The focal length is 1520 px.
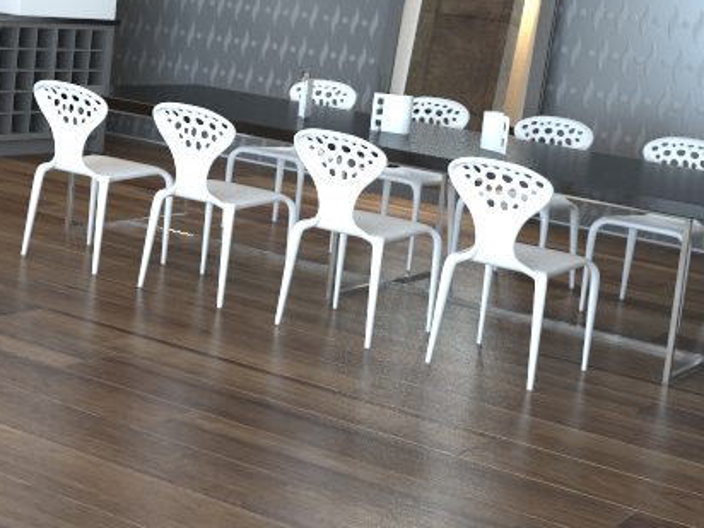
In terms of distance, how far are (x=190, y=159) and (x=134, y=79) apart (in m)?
5.25

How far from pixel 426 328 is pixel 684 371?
107cm

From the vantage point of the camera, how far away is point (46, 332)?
18.6 feet

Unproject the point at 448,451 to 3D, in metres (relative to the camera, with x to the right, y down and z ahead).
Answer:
(0.30, 0.59, 4.83)

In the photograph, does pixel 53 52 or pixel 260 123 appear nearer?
pixel 260 123

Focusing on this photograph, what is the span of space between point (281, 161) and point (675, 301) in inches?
123

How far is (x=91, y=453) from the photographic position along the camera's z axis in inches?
174

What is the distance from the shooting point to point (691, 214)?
5.77 metres

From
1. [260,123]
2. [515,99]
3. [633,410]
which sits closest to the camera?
[633,410]

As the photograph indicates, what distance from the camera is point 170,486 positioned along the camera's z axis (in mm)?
4239

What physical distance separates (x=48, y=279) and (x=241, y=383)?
5.16ft

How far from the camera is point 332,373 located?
5.58m

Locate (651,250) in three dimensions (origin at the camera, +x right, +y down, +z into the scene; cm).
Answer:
(179, -9, 912)

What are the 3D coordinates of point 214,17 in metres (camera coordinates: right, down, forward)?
(-1.01, -1.80, 11.00)

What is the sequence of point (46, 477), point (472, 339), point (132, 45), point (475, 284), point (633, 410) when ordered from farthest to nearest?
1. point (132, 45)
2. point (475, 284)
3. point (472, 339)
4. point (633, 410)
5. point (46, 477)

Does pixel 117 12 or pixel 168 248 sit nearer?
pixel 168 248

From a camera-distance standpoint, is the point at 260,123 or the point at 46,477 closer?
the point at 46,477

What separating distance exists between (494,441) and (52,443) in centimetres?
144

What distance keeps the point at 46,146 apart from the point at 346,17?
2.23 metres

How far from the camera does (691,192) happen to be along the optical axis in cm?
610

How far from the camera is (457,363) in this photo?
594cm

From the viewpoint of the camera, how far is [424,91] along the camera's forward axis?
32.7 feet

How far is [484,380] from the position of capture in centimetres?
574
